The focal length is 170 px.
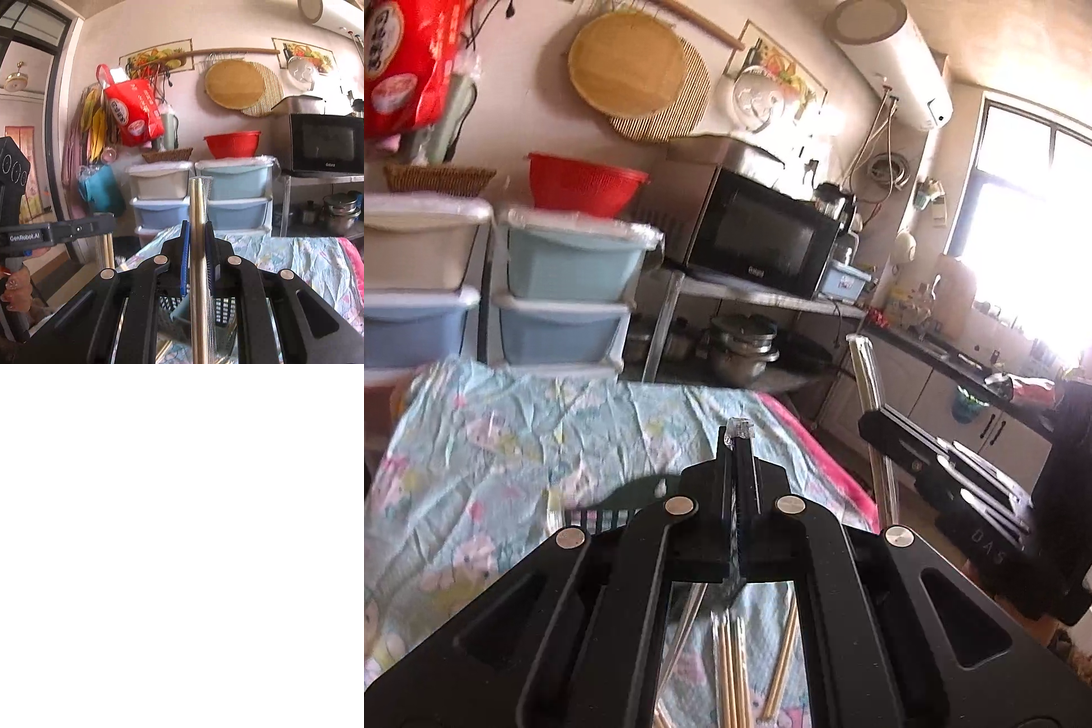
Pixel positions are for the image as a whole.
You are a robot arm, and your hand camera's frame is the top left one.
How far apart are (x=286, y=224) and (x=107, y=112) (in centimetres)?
131.3

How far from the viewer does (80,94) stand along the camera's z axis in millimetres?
1179

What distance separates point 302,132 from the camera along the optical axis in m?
0.58

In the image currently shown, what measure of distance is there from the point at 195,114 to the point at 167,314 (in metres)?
1.03

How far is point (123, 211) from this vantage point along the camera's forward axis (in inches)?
47.88

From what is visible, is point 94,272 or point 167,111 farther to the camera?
point 94,272

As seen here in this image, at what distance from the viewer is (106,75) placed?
732mm

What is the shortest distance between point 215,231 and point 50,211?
411.0 centimetres

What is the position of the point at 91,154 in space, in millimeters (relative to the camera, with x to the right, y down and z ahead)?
(-637, -190, 1077)

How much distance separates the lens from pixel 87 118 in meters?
1.08

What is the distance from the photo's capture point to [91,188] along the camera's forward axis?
0.96 m

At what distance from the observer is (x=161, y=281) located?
6.8 cm

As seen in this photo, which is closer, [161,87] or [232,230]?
[232,230]

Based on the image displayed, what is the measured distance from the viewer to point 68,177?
1.16 m

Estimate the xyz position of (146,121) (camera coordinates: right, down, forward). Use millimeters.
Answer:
(-197, -329, 896)

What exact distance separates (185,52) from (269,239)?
3.988ft

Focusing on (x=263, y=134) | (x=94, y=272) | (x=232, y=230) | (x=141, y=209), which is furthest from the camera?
(x=94, y=272)
